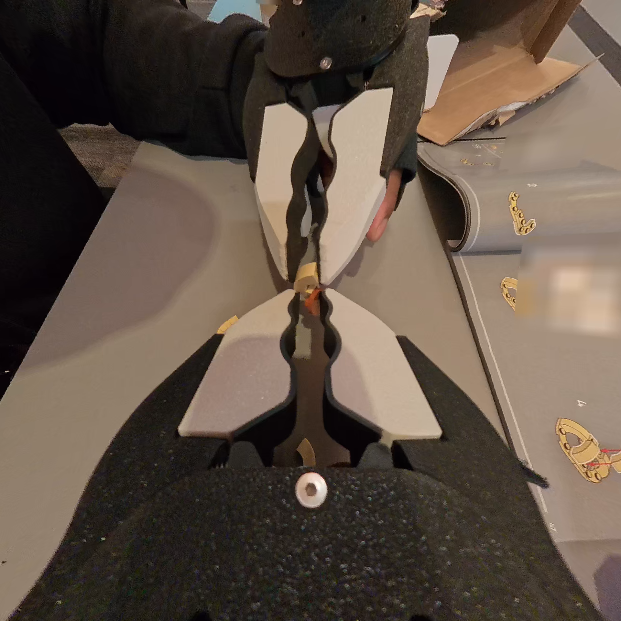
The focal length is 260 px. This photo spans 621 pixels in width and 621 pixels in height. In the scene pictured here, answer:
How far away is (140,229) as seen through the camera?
9.02 inches

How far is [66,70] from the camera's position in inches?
8.98

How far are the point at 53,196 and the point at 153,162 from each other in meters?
0.099

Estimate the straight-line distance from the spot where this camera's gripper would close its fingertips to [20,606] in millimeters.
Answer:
126

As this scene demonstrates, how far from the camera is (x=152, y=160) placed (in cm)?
26.9

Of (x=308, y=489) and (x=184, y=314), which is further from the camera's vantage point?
(x=184, y=314)

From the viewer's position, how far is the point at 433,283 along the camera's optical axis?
0.673 ft

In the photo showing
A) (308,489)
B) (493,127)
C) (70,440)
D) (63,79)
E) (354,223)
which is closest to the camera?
(308,489)

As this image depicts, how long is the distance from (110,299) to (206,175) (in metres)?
0.148

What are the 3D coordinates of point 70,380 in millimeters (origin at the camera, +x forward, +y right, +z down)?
(172, -159, 47)

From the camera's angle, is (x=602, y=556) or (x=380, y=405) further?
(x=602, y=556)

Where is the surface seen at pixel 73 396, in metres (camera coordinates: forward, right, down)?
(0.168, -0.153, 0.055)

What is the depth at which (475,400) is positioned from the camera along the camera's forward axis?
0.167m

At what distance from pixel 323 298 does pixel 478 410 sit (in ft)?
0.233

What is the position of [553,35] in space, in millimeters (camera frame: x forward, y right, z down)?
(319, 298, -337)

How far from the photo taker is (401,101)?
11.6cm

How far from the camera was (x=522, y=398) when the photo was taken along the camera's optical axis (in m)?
0.165

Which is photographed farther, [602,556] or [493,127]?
[493,127]

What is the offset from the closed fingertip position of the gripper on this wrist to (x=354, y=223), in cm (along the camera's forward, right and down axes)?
(-2.1, 2.1, -3.1)

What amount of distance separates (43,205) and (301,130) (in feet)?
0.668

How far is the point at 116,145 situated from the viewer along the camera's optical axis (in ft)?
5.293

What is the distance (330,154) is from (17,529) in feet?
0.894

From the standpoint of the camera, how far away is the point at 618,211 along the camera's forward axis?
186mm

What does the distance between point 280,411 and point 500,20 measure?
0.584m

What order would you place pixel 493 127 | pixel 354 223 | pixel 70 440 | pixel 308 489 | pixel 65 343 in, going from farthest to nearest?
pixel 493 127 > pixel 65 343 > pixel 70 440 > pixel 354 223 > pixel 308 489

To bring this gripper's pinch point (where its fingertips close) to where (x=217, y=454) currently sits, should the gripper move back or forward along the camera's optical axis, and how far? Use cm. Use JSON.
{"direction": "back", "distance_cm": 8.4}

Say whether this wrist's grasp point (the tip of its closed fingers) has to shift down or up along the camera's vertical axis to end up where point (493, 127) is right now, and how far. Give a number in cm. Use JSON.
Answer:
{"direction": "up", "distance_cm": 19.6}
